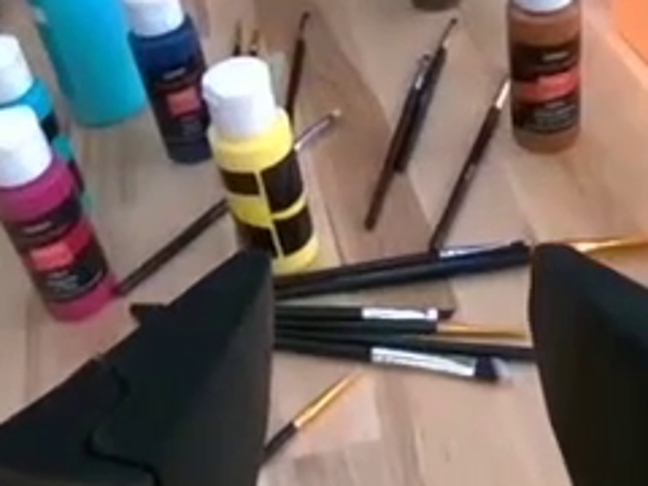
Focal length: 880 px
Operator: Is the yellow bottle at (247, 117) narrower than 1.6 centimeters or not?
a) No
b) Yes
Robot: a)
Operator: To put the brown bottle at (546, 22) at the yellow bottle at (247, 117), which way in the frame must it move? Pick up or down.
a) down
b) up
Robot: a)
Operator: Please say whether the yellow bottle at (247, 117) appears left or right of the brown bottle at (546, 22) in the photo.
a) left
b) right
Robot: a)
